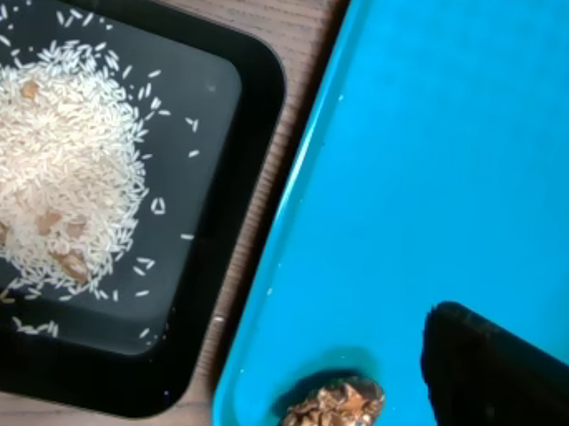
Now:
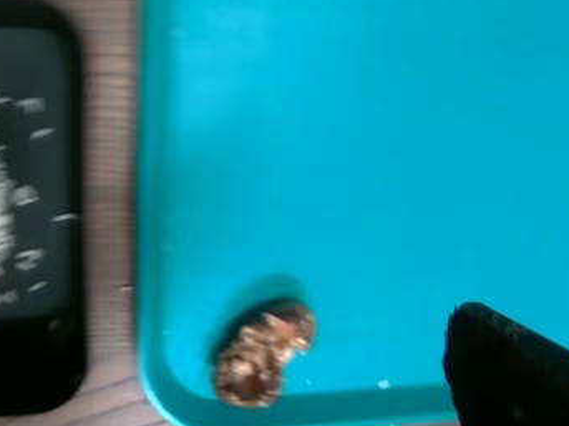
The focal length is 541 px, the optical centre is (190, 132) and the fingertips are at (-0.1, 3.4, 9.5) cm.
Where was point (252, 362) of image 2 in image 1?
[319, 424]
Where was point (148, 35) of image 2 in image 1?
[317, 93]
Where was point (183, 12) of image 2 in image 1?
[348, 85]
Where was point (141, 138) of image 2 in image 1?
[284, 185]
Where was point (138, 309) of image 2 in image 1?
[230, 342]
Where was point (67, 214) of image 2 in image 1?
[191, 235]
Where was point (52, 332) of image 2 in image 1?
[141, 339]
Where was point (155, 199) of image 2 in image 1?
[275, 244]
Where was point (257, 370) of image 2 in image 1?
out of view
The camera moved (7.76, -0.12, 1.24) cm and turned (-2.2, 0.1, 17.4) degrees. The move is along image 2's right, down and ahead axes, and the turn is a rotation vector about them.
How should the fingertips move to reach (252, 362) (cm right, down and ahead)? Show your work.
Same point in image 1: (319, 424)
Lens distortion: small
With the camera's turn undone = (319, 424) rotated by (2.2, -0.1, -17.4) degrees = (393, 347)
Shift in x = 393 - 252 = 141 px
Pixels from centre = 393 - 190 = 203 px
Depth = (focal length * move right - pixels from centre * move ahead) / shift = (541 * 7.76 - 203 * 1.24) / 141 = (4198.16 - 251.72) / 141 = 3946.44 / 141 = 28.0 cm
Right of the camera = (x - centre x) * depth / focal length = (252 - 190) * 28.0 / 541 = 3.2 cm
Down from the camera = (y - centre y) * depth / focal length = (362 - 132) * 28.0 / 541 = 11.9 cm
Offset = (right, down, depth) - fingertips = (3.2, 11.9, 28.0) - (-0.1, 3.4, 9.5) = (3.3, 8.5, 18.5) cm
Is that point where the fingertips would close? no
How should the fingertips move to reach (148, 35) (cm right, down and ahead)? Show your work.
Same point in image 1: (317, 93)
Lens distortion: small
With the camera's turn undone = (317, 93) rotated by (2.2, -0.1, -17.4) degrees = (296, 36)
Shift in x = 296 - 148 = 148 px
Pixels from centre = 296 - 190 = 106 px
Depth = (focal length * move right - pixels from centre * move ahead) / shift = (541 * 7.76 - 106 * 1.24) / 148 = (4198.16 - 131.44) / 148 = 4066.72 / 148 = 27.5 cm
Right of the camera = (x - centre x) * depth / focal length = (148 - 190) * 27.5 / 541 = -2.1 cm
Down from the camera = (y - centre y) * depth / focal length = (35 - 132) * 27.5 / 541 = -4.9 cm
Offset = (right, down, depth) - fingertips = (-2.1, -4.9, 27.5) - (-0.1, 3.4, 9.5) = (-2.0, -8.3, 18.0) cm
Is that point where the fingertips would close? no
